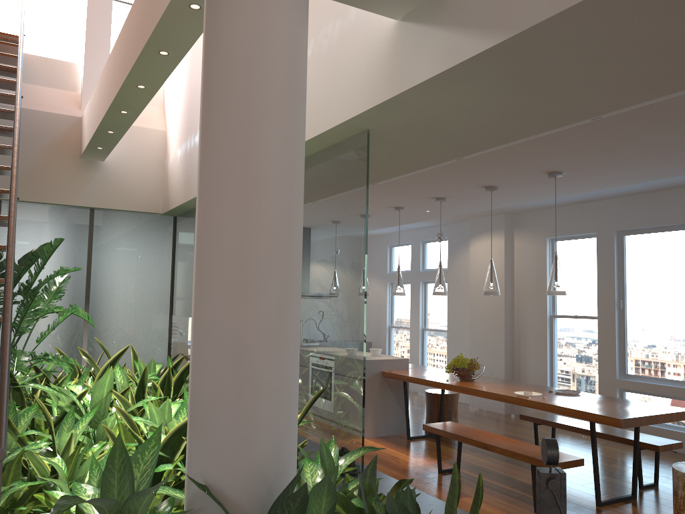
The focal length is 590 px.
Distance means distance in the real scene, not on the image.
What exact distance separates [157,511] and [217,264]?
87cm

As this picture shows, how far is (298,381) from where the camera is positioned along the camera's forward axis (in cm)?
179

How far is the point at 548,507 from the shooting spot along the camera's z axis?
2.25 m

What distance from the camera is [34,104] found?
5.31 meters

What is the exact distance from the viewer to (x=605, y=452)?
5.94 metres

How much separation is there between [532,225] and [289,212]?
670 cm

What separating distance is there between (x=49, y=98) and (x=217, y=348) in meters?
4.74

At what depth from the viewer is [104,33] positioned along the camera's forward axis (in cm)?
564

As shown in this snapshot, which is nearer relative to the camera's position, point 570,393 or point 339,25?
point 339,25

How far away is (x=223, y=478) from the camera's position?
5.33ft

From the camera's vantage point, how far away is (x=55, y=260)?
5360 mm

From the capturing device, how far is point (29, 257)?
14.2 ft

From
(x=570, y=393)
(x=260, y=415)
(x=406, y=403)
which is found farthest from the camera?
(x=406, y=403)

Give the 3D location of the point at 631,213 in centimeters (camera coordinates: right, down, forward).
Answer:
(323, -48, 663)

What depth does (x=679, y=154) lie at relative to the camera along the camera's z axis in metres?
4.17

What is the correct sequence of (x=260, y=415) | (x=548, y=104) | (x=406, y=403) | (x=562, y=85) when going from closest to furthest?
(x=260, y=415) < (x=562, y=85) < (x=548, y=104) < (x=406, y=403)

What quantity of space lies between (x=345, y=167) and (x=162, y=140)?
341 centimetres

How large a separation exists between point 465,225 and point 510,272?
1.19m

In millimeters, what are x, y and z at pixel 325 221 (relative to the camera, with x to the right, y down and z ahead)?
(-90, -189, 3136)

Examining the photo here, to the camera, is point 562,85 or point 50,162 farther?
point 50,162

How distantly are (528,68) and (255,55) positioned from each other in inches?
38.2

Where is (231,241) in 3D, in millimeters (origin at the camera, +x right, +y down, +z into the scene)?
(-313, -44, 1675)

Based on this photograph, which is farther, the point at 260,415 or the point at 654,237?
the point at 654,237
